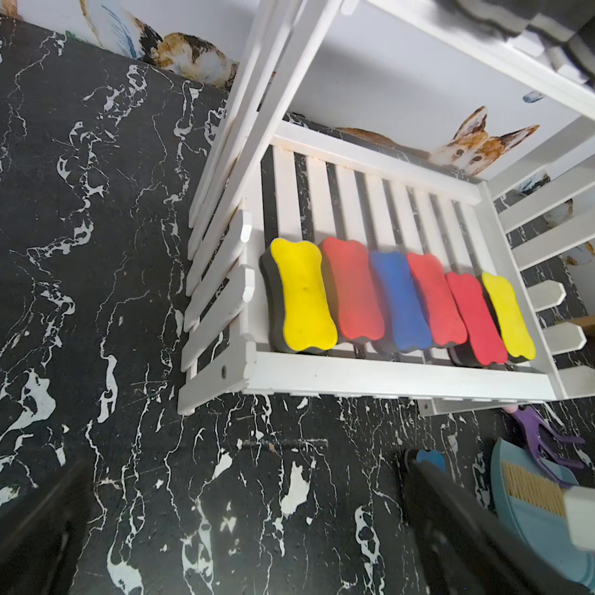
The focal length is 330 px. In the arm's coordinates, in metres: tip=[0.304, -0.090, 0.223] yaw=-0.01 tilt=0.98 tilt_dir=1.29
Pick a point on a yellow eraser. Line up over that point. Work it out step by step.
Yellow eraser: at (517, 339)
Going straight down, the gripper lands at: (152, 471)
Offset right in the picture ~ 0.258 m
Offset up in the picture ~ 0.089 m
Picture right, in the arm's axes = (cos(yaw), sin(yaw)) = (cos(-0.01), sin(-0.01)) = (1.000, -0.010)
Picture up, in the arm's axes = (-sin(yaw), cos(yaw)) = (0.010, 1.000)
Move = offset right * picture right + offset up * picture up = 0.258 * (1.000, -0.010) + 0.089 * (0.010, 1.000) = (0.259, 0.086) m
New position = tip + move = (0.304, -0.090) + (0.259, 0.086) = (0.563, -0.004) m
Length of the move = sqrt(0.259**2 + 0.086**2) = 0.273 m
Lined up to begin with (within 0.02 m)? 0.273 >= 0.02, so no
